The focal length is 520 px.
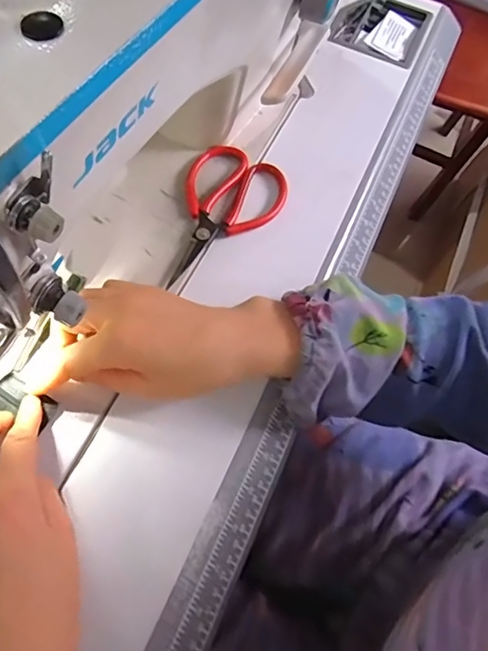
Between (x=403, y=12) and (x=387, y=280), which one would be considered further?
(x=387, y=280)

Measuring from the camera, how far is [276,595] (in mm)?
539

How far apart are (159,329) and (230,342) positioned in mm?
47

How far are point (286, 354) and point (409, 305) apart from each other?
106mm

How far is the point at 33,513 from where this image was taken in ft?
1.00

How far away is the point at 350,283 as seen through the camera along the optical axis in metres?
0.39

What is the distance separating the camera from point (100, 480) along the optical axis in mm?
366

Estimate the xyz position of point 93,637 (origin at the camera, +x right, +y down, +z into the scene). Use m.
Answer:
(-0.091, 0.172, 0.333)

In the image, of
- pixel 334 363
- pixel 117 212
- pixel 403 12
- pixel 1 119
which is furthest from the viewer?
pixel 403 12

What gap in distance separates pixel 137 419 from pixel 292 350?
0.394ft

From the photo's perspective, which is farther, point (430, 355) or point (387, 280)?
point (387, 280)

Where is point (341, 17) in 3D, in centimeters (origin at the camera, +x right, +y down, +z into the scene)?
(11.6, -37.5, 58.8)

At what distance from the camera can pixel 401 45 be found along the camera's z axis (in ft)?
1.91

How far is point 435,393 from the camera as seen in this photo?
1.291 feet

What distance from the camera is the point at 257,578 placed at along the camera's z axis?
543 mm

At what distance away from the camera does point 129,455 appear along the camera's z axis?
375 millimetres

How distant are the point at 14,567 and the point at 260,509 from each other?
168 mm

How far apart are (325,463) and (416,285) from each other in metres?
0.94

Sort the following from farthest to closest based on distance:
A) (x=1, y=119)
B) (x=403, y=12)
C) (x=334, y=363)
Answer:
(x=403, y=12) → (x=334, y=363) → (x=1, y=119)

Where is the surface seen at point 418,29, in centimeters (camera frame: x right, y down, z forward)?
(20.5, -35.6, 59.4)

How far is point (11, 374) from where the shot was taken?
0.37 metres

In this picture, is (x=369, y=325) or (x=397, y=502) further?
(x=397, y=502)

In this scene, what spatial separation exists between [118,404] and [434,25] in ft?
1.86
